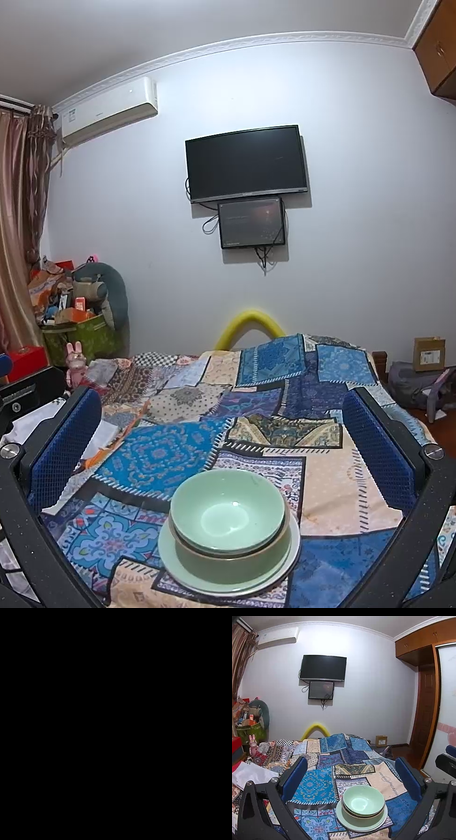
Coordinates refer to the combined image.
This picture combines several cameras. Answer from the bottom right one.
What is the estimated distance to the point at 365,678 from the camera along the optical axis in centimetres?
173.3

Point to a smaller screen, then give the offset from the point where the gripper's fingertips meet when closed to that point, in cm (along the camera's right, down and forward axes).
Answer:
(321, 690), offset (-37.0, -62.5, 144.4)

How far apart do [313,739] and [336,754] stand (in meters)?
0.352

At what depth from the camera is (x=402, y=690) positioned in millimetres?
1947

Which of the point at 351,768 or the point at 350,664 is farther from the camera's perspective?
the point at 350,664

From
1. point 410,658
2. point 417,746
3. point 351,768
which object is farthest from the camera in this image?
point 417,746

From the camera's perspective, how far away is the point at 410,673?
74.26 inches

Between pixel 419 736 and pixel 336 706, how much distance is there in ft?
6.249

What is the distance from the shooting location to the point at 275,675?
1395 mm

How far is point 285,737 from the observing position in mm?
1700

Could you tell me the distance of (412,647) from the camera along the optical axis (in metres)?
1.183

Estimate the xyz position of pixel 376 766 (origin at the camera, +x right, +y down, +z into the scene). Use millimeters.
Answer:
(202, 245, 609)

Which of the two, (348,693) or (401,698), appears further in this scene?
(401,698)

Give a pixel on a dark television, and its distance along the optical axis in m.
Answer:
(323, 667), 1.479 m

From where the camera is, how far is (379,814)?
24.3 cm

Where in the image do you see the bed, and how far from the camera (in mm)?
(324, 754), 920 mm

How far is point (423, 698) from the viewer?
1.800 metres

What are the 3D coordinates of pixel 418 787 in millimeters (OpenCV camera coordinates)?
(61, 50, 62)

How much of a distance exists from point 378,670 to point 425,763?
1830 millimetres

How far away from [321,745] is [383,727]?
1.476 meters
